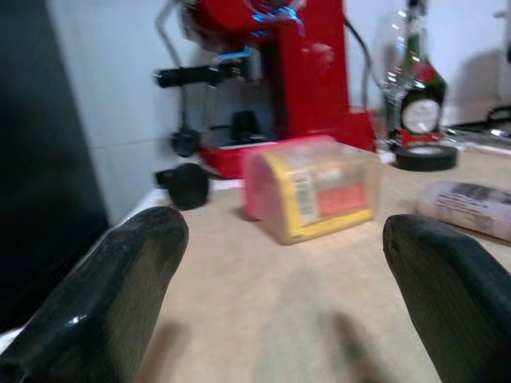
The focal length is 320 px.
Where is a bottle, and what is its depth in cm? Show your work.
Pixel: (416, 88)
Edges: (389, 73), (438, 73)
Size in pixels = 438 - 389 = 49 px
True size ~ 8.0 cm
Depth = focal length * true size / size in pixels = 320 * 8.0 / 49 = 52.2 cm
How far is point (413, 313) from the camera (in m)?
0.085
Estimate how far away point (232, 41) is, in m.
0.424
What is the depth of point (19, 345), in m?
0.053
